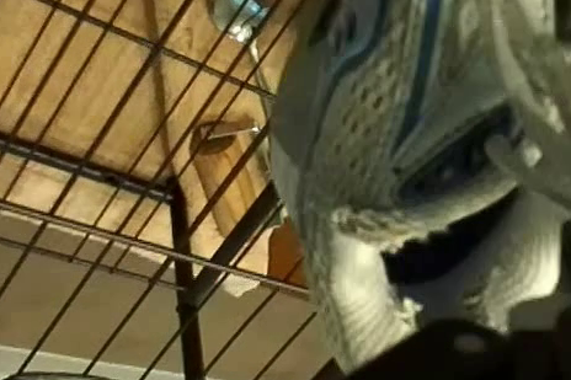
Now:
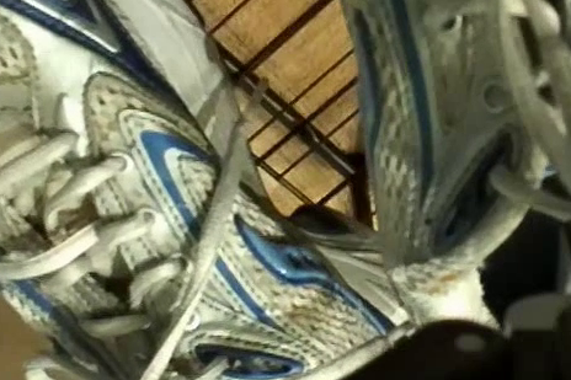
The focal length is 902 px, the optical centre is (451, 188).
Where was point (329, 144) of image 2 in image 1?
[141, 180]
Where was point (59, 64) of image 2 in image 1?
out of view
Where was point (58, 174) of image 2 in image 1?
out of view
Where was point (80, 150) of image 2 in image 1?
out of view
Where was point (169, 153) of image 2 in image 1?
out of view
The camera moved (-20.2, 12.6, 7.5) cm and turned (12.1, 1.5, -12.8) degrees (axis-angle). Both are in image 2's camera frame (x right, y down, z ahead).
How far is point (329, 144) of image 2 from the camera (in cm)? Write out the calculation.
Same point in image 1: (141, 180)
Lens distortion: small
With the camera's turn undone = (141, 180) rotated by (-12.1, -1.5, 12.8) degrees = (99, 299)
Parallax in x = 99 − 329 = -230 px
Pixels from centre = 99 − 451 = -352 px
Depth = (focal length × move right − pixels from centre × move ahead) ÷ parallax = (902 × (-20.2) − (-352) × 7.5) ÷ (-230) = (-18220.4 − (-2640)) ÷ (-230) = -15580.4 ÷ (-230) = 67.7 cm
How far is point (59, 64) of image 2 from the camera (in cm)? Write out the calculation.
Same point in image 1: out of view, so can't triangulate
Estimated depth ≈ 23.7 cm
